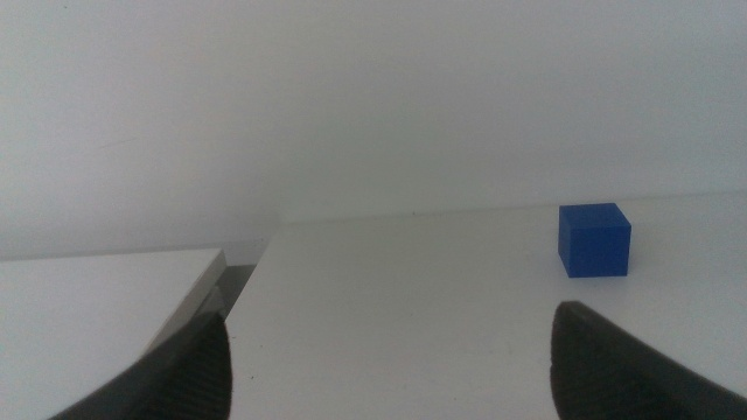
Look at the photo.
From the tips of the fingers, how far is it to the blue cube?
around 15.6 inches
